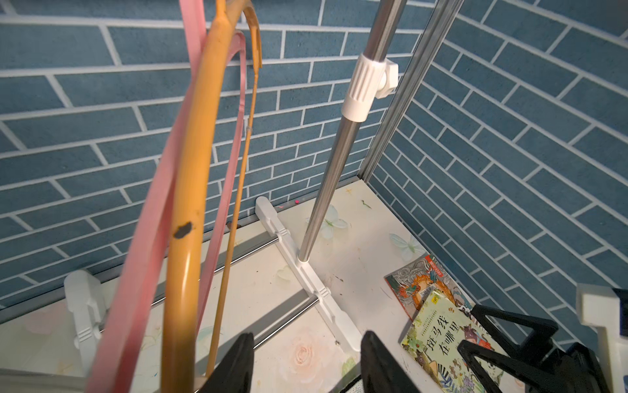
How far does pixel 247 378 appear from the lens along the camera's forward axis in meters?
0.082

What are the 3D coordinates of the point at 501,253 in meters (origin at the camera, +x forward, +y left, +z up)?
(0.513, -0.455, -0.096)

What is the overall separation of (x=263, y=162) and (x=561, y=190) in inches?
22.50

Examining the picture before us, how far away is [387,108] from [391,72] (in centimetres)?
43.3

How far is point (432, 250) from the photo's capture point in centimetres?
66.3

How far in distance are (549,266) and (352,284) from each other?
1.310 ft

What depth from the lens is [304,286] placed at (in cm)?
48.3

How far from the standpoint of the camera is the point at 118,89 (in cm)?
26.5

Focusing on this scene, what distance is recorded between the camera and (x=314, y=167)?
1.992 feet

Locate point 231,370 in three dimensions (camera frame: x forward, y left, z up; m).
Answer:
(0.070, 0.024, -0.048)

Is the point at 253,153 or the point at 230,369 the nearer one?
the point at 230,369

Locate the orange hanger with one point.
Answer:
(191, 204)

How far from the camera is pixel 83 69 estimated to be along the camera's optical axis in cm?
23.7

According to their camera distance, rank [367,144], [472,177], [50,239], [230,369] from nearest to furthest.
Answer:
[230,369] < [50,239] < [472,177] < [367,144]

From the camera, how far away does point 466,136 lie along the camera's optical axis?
0.497 meters

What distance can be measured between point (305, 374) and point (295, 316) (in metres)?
0.093

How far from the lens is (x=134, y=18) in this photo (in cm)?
23.1

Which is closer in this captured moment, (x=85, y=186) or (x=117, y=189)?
(x=85, y=186)
